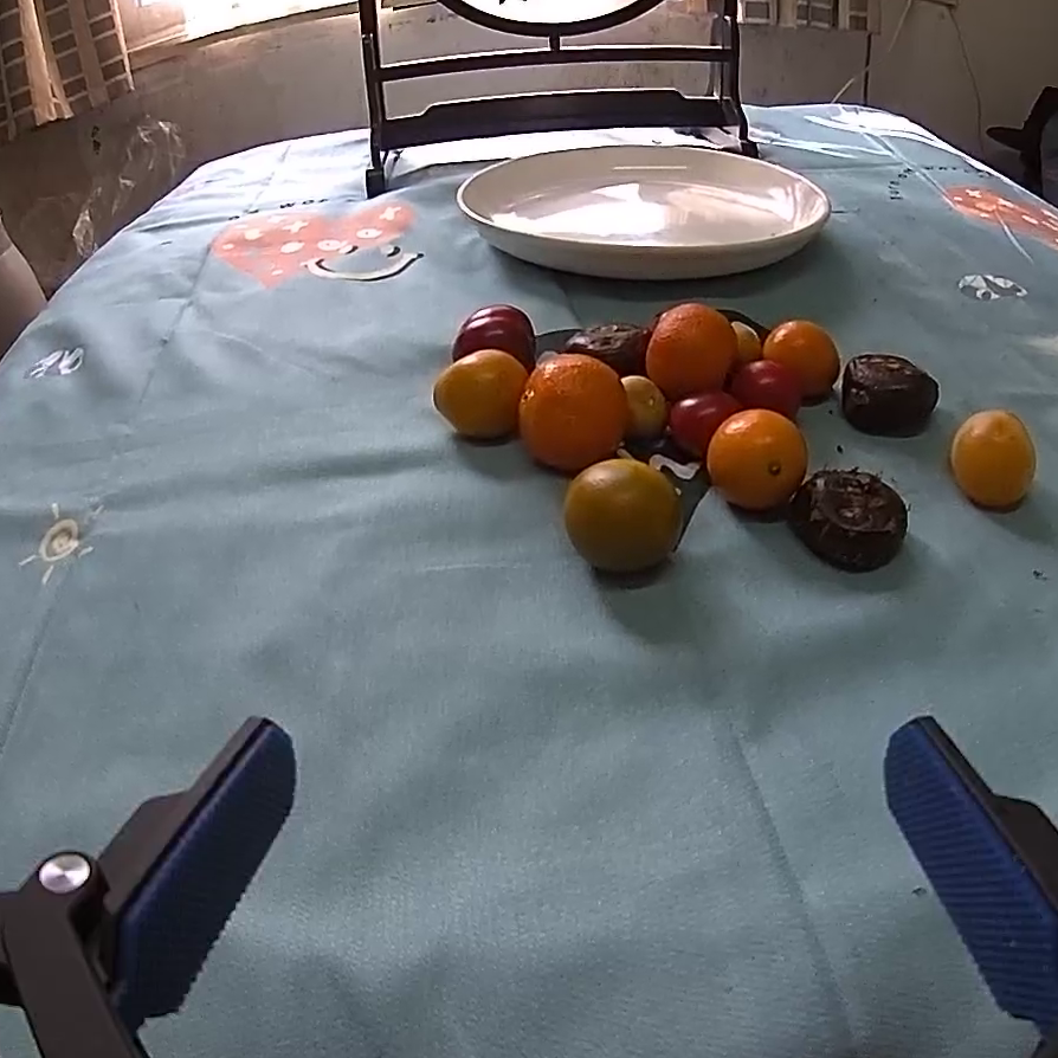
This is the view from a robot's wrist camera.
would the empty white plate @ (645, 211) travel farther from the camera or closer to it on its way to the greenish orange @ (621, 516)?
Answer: closer
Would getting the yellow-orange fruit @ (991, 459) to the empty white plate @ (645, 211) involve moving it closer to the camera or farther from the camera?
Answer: farther
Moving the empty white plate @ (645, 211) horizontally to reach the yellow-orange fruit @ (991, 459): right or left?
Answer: right
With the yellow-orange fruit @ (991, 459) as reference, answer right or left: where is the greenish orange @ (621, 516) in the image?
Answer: left
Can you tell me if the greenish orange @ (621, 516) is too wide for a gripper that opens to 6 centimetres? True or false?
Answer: false
